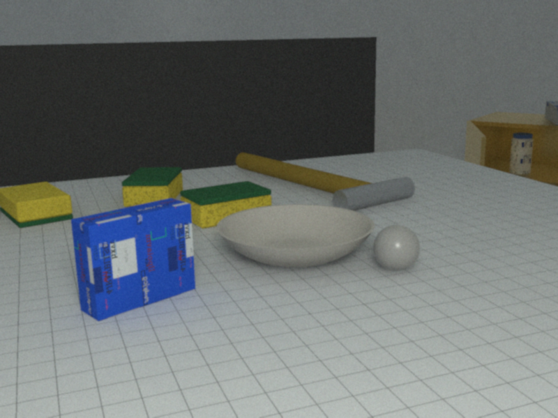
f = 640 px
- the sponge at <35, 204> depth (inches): 27.9
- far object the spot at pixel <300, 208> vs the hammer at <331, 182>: hammer at <331, 182>
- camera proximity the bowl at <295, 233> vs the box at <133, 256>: box
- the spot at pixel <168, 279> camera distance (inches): 19.8
